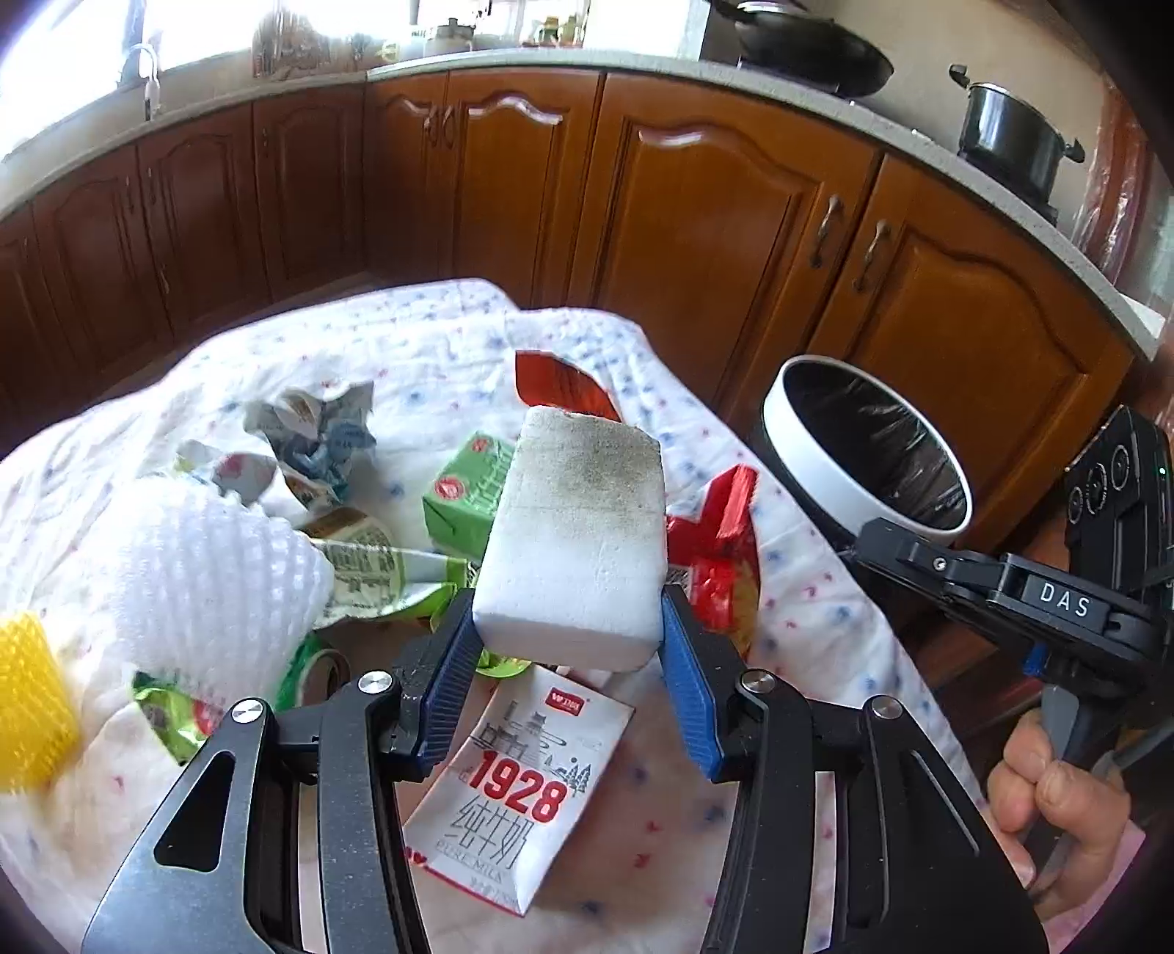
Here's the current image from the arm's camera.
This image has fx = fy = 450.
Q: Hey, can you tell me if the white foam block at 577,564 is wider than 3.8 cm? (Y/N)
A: Y
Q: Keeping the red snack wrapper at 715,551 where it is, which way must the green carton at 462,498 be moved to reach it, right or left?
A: right
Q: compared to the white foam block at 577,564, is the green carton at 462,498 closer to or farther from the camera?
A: farther
